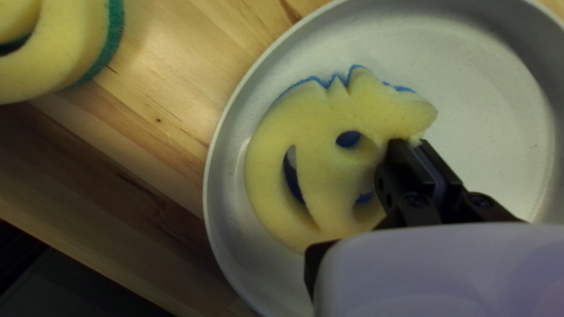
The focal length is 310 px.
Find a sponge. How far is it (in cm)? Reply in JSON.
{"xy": [323, 118], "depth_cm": 15.1}
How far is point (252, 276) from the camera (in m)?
0.22
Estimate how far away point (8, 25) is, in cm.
13.6
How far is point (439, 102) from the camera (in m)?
0.20
